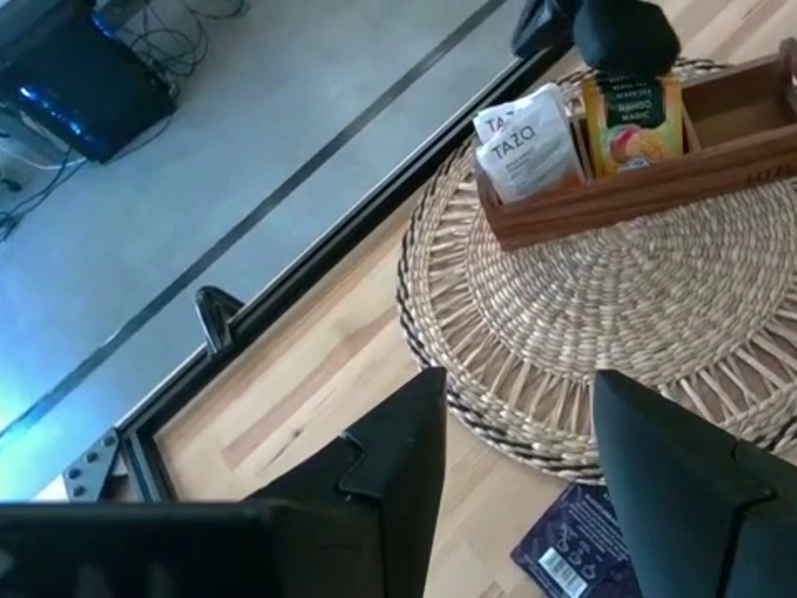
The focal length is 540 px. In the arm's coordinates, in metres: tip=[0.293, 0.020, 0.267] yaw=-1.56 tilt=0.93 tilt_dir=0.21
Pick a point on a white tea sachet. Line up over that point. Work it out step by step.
White tea sachet: pixel (525, 142)
Going straight down, the gripper lands at: (613, 552)
Gap right in the picture ≈ -0.020 m
Gap up in the picture ≈ 0.249 m
Picture right, in the arm's axes = (cos(yaw), sin(yaw)) = (cos(-1.56), sin(-1.56)) = (0.011, -1.000)
Picture up, in the arm's axes = (-sin(yaw), cos(yaw)) = (1.000, 0.011)
Move = gap right · picture right + gap up · picture up = -0.020 · (0.011, -1.000) + 0.249 · (1.000, 0.011) = (0.249, 0.023) m
Target = tip + move = (0.293, 0.020) + (0.249, 0.023) = (0.542, 0.043) m
Length of the move = √(0.249² + 0.023²) = 0.250 m
Lined up before moving (within 0.02 m)? 0.250 ≥ 0.02, so no
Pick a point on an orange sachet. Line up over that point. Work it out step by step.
Orange sachet: pixel (630, 92)
Going straight down, the gripper lands at: (613, 552)
Gap right in the picture ≈ 0.055 m
Gap up in the picture ≈ 0.278 m
Picture right, in the arm's axes = (cos(yaw), sin(yaw)) = (cos(-1.56), sin(-1.56)) = (0.011, -1.000)
Picture up, in the arm's axes = (-sin(yaw), cos(yaw)) = (1.000, 0.011)
Move = gap right · picture right + gap up · picture up = 0.055 · (0.011, -1.000) + 0.278 · (1.000, 0.011) = (0.279, -0.052) m
Target = tip + move = (0.293, 0.020) + (0.279, -0.052) = (0.572, -0.032) m
Length of the move = √(0.279² + (-0.052)²) = 0.284 m
Lined up before moving (within 0.02 m)? 0.284 ≥ 0.02, so no
